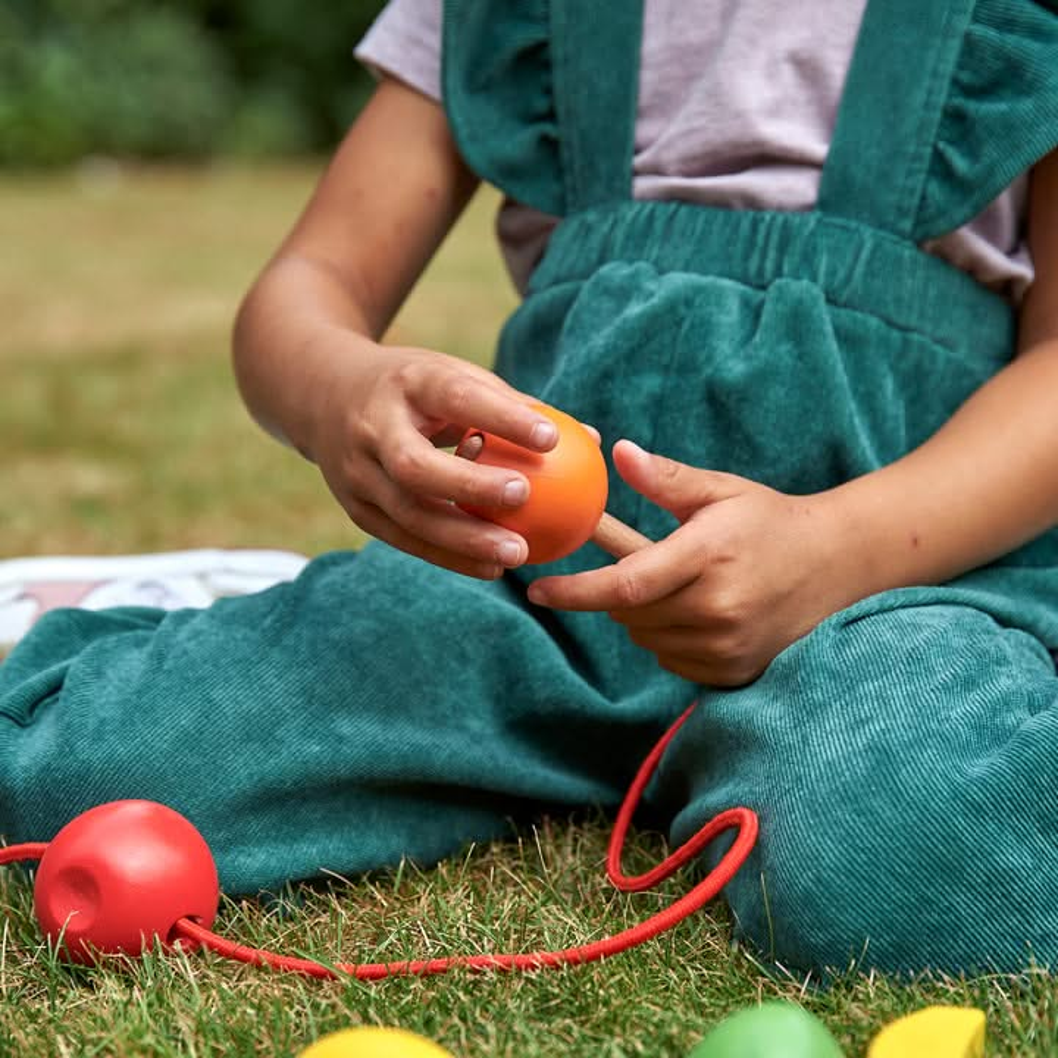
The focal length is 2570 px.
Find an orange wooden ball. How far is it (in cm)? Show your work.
Location: (551, 488)
Endpoints: (544, 404), (554, 559)
Size in pixels = sqrt((554 - 544)^2 + (559 - 404)^2) = 155 px
Physical size ≈ 4.5 cm
Distance from the camera = focal length * physical size / size in pixels = 2570 * 4.5 / 155 = 74.6 cm
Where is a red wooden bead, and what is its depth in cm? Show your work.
Location: (124, 879)
Endpoints: (34, 908), (210, 853)
Size in pixels = sqrt((210 - 34)^2 + (908 - 853)^2) = 184 px
Physical size ≈ 5.5 cm
Distance from the camera = focal length * physical size / size in pixels = 2570 * 5.5 / 184 = 76.8 cm
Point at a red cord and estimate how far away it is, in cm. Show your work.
Location: (566, 952)
Endpoints: (174, 935), (751, 847)
Size in pixels = sqrt((751 - 174)^2 + (935 - 847)^2) = 584 px
Physical size ≈ 17.3 cm
Distance from the camera = focal length * physical size / size in pixels = 2570 * 17.3 / 584 = 76.1 cm
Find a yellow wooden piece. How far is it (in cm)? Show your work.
Location: (375, 1045)
Endpoints: (301, 1051), (450, 1052)
Size in pixels = sqrt((450 - 301)^2 + (1052 - 1051)^2) = 149 px
Physical size ≈ 3.8 cm
Distance from the camera = focal length * physical size / size in pixels = 2570 * 3.8 / 149 = 65.5 cm
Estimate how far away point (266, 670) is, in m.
0.87
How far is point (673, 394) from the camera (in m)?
0.89
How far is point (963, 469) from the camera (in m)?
0.85
